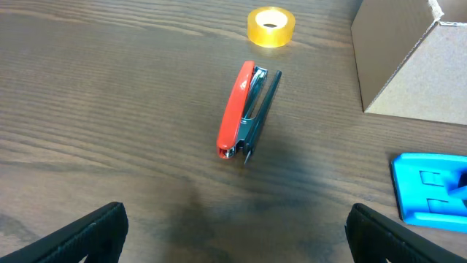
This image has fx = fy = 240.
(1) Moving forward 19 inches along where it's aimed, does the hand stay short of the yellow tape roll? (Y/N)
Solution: N
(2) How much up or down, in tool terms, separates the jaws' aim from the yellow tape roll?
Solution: up by 2.6 inches
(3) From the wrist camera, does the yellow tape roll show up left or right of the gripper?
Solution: right
